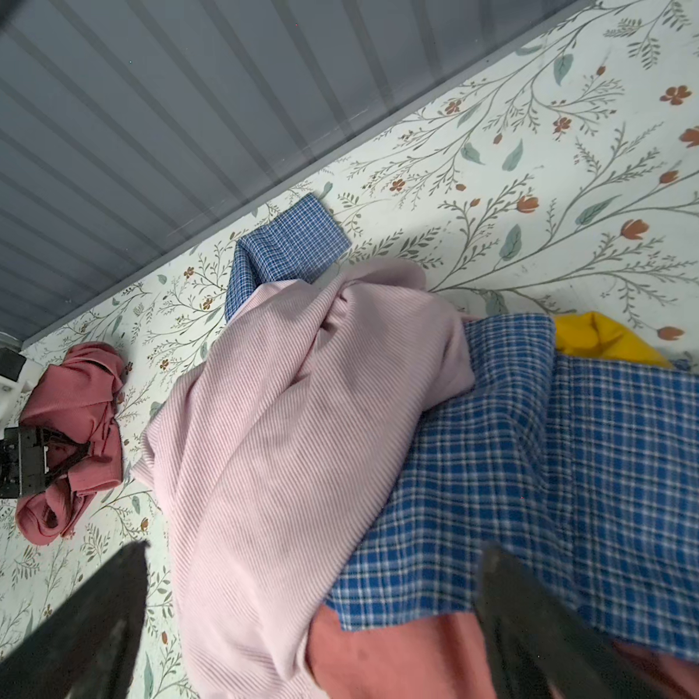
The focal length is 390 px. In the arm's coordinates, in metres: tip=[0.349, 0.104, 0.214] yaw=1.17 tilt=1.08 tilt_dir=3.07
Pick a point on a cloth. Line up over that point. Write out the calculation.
Cloth: at (276, 442)
Where the gripper would land: (389, 568)
Error right in the picture ≈ -0.046 m
Error up in the picture ≈ 0.048 m
Picture right, in the arm's axes = (cos(yaw), sin(yaw)) = (cos(1.17), sin(1.17)) = (0.390, 0.921)
Picture up, in the arm's axes = (-sin(yaw), cos(yaw)) = (-0.921, 0.390)
Move = error right × picture right + error up × picture up = -0.046 × (0.390, 0.921) + 0.048 × (-0.921, 0.390) = (-0.062, -0.024) m
New position = tip + move = (0.349, 0.104) + (-0.062, -0.024) = (0.287, 0.080) m
Distance to move = √((-0.062)² + (-0.024)²) = 0.066 m
Lined up before moving (within 0.02 m)? 0.066 ≥ 0.02, so no
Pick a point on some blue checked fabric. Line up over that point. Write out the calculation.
Blue checked fabric: at (292, 249)
Where the gripper would land: (389, 568)
Error right in the picture ≈ -0.128 m
Error up in the picture ≈ 0.294 m
Picture right, in the arm's axes = (cos(yaw), sin(yaw)) = (cos(1.17), sin(1.17)) = (0.390, 0.921)
Picture up, in the arm's axes = (-sin(yaw), cos(yaw)) = (-0.921, 0.390)
Move = error right × picture right + error up × picture up = -0.128 × (0.390, 0.921) + 0.294 × (-0.921, 0.390) = (-0.321, -0.003) m
New position = tip + move = (0.349, 0.104) + (-0.321, -0.003) = (0.028, 0.101) m
Distance to move = √((-0.321)² + (-0.003)²) = 0.321 m
Lined up before moving (within 0.02 m)? 0.321 ≥ 0.02, so no
